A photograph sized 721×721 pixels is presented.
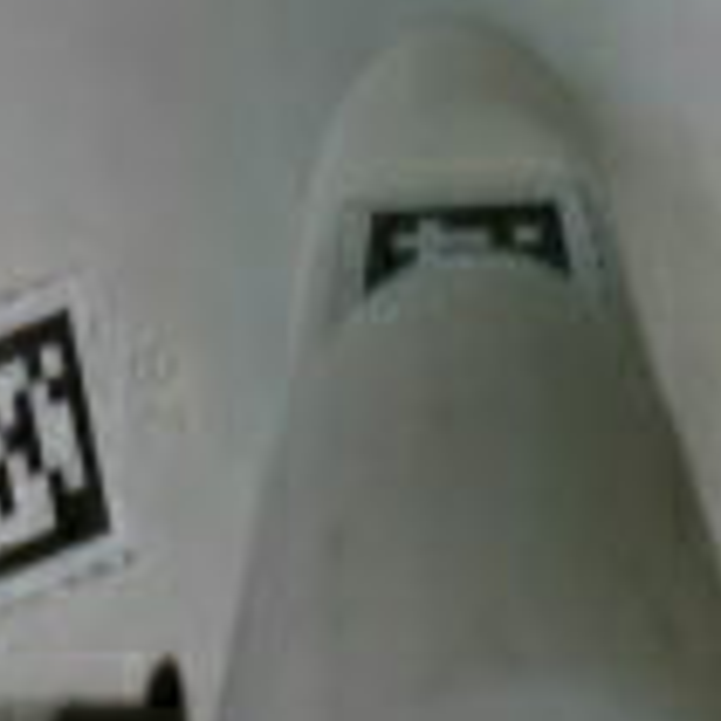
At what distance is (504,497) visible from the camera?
74mm

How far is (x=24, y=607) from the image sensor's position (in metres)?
0.164

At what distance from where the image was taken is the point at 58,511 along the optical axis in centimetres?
16.1

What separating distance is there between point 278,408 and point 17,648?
4.4cm

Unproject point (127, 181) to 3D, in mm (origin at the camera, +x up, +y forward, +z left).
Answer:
(14, 151, 32)

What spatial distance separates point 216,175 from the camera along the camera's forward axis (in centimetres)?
15.0

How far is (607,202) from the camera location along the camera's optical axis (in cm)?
15.0

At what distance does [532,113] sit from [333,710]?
0.270 ft

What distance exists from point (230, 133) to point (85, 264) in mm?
23

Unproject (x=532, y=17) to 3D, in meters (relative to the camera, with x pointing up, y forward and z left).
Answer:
(0.026, 0.145, -0.023)

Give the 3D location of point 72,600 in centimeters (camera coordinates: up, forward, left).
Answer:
(-2.0, 16.4, 4.2)

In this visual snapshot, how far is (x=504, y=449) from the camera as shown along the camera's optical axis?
7.7cm

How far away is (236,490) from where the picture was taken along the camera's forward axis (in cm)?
16.0

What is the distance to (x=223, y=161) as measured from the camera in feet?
0.493

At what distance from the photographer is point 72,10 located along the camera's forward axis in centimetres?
14.6

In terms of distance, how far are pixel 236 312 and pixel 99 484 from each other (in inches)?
0.99

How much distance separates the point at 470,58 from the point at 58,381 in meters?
0.064
